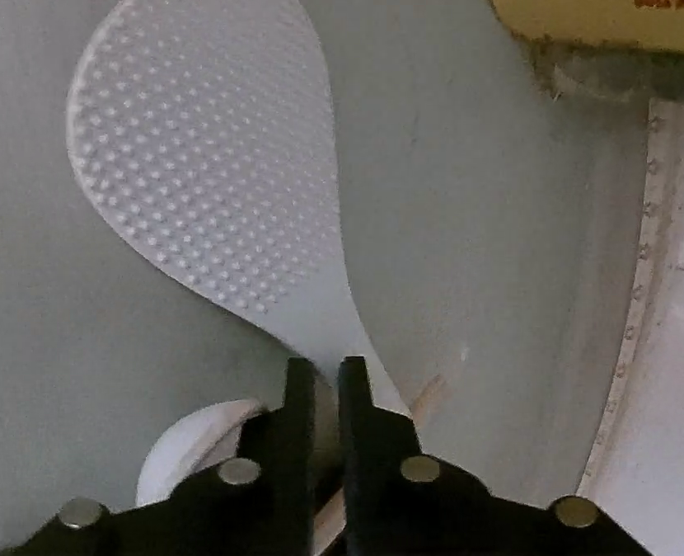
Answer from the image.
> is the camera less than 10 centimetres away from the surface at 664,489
no
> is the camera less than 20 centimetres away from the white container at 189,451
yes
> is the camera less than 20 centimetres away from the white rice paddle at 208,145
yes
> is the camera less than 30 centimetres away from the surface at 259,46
yes
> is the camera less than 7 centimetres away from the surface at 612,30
no
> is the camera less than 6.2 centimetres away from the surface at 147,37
no
